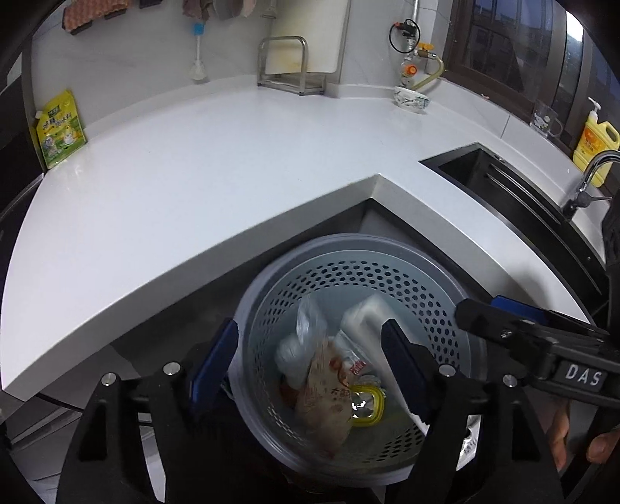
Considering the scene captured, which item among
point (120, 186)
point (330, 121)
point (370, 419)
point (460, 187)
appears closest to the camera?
point (120, 186)

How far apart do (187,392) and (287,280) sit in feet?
0.660

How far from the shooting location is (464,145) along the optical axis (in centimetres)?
42.7

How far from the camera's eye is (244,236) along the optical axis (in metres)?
0.179

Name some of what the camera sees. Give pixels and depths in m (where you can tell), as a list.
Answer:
- grey perforated bin (349, 279): 0.323 m
- snack wrapper (326, 392)
- yellow ring (368, 403)
- white table (194, 186): 0.208 m

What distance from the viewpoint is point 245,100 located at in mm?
448

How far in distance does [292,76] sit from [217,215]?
59.9 centimetres

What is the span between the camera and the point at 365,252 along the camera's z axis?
282 mm

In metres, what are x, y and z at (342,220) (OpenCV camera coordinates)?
(0.041, -0.051, 0.295)

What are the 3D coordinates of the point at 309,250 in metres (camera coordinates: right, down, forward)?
(-0.001, -0.010, 0.255)

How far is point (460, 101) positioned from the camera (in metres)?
0.513

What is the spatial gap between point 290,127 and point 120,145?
317 mm

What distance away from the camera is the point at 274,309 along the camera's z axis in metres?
0.271

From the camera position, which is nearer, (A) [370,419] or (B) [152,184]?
(B) [152,184]

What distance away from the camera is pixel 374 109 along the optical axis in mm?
479

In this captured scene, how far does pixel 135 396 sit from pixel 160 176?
244 mm

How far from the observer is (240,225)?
178 mm

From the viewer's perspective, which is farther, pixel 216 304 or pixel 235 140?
pixel 235 140
